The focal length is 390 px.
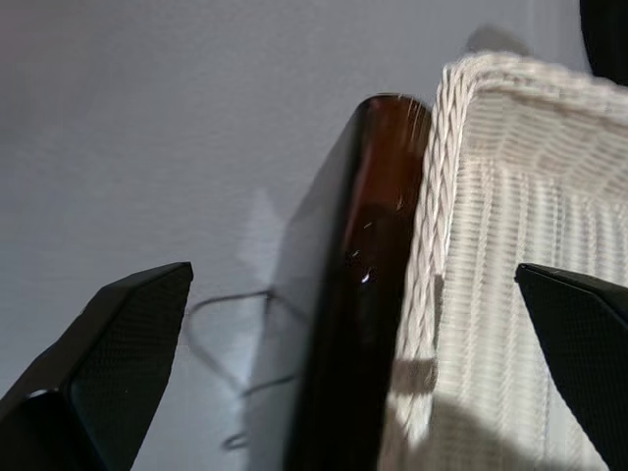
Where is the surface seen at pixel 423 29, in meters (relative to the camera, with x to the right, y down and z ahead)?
(0.196, -0.368, 0.668)

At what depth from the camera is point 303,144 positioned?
60.2 centimetres

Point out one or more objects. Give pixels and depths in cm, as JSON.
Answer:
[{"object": "basket", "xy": [510, 245], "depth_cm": 22.7}]

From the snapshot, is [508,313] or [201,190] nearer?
[508,313]

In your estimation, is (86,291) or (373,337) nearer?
(373,337)

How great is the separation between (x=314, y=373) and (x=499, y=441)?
0.106 metres

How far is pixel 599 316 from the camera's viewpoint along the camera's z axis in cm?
7.3

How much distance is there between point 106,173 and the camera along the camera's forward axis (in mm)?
579

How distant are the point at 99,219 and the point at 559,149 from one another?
56.8 centimetres

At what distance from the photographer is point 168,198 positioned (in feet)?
1.877

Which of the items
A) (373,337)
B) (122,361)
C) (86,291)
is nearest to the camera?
(122,361)

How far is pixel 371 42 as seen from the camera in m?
0.657

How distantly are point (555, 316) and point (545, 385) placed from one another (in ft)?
0.523

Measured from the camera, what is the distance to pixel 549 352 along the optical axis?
90mm

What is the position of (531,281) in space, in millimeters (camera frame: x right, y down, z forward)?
(55, 11, 96)

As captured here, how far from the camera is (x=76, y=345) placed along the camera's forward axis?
69mm

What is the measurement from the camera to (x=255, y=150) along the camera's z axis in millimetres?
597

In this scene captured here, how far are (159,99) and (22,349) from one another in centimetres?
41.5
